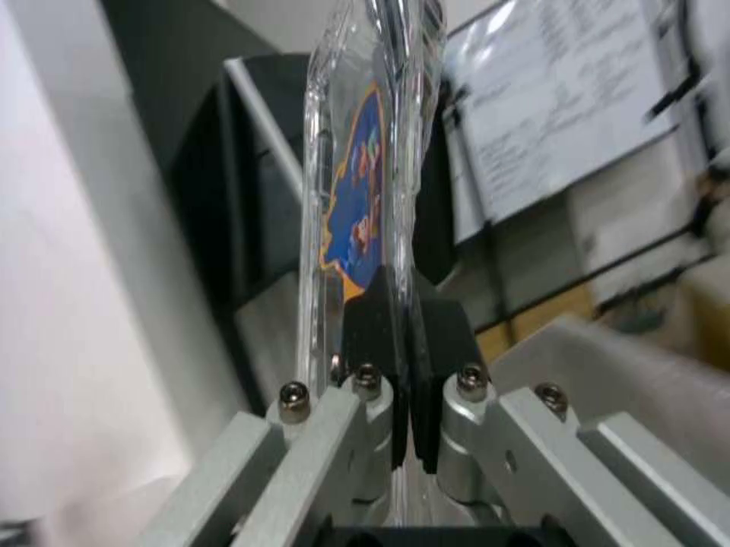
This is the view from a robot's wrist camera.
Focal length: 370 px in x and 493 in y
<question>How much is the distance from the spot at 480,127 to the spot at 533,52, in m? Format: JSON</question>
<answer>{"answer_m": 0.421}</answer>
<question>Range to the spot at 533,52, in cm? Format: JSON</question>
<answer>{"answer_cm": 211.0}</answer>
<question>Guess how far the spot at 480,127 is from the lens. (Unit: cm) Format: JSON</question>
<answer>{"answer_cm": 221.7}</answer>
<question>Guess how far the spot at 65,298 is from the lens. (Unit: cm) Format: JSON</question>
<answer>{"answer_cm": 75.9}</answer>
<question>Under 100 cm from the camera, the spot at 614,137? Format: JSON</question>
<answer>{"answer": false}</answer>
